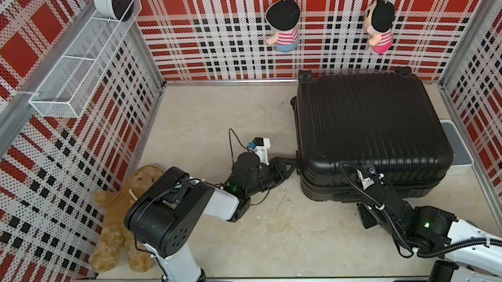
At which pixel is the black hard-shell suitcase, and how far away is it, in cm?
(367, 119), 86.3 cm
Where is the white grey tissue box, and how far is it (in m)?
(463, 160), 0.949 m
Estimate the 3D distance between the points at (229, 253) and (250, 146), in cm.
29.7
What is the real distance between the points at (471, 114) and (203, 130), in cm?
98.9
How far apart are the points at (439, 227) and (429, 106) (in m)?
0.41
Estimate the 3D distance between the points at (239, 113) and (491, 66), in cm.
89.4
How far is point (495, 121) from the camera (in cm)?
98.6
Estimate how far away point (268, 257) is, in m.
0.82
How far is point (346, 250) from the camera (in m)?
0.83
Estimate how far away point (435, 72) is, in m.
1.25
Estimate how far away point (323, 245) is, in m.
0.84
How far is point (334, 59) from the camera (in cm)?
123.1
